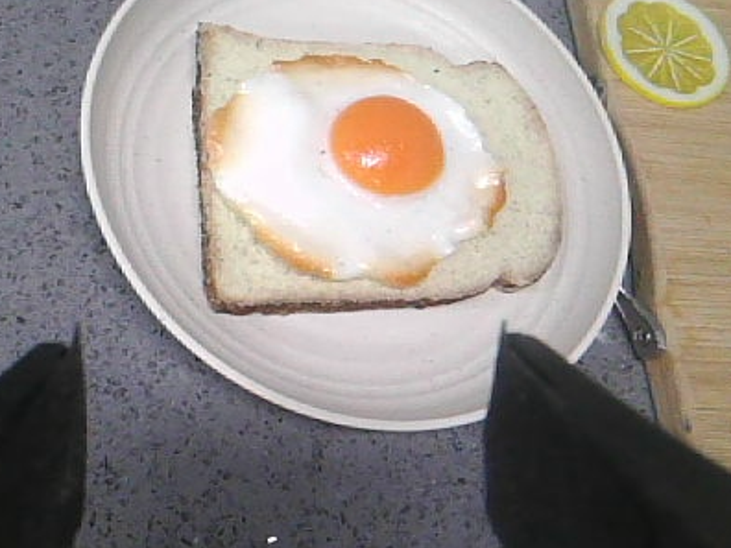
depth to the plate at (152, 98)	319 mm
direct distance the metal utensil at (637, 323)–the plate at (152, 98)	196 mm
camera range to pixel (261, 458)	290 mm
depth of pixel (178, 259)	299 mm
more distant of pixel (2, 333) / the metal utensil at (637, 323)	the metal utensil at (637, 323)
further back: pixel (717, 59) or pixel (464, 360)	pixel (717, 59)
